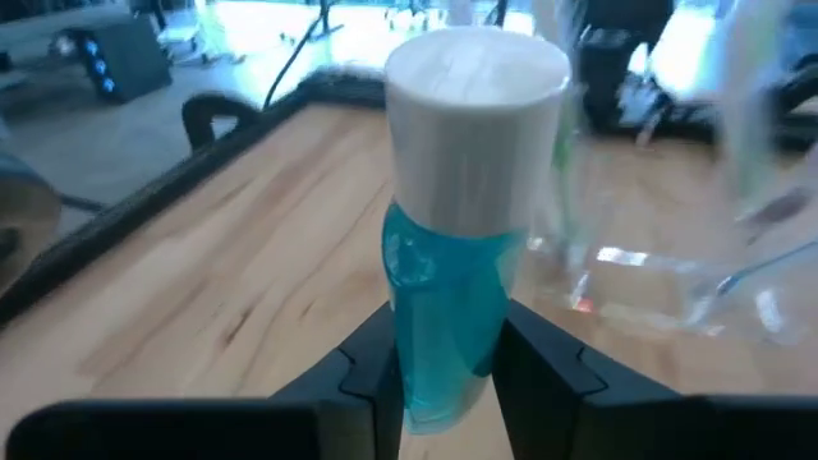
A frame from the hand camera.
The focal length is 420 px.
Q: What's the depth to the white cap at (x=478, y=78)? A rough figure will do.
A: 5 cm.
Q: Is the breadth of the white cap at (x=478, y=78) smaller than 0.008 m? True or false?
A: False.
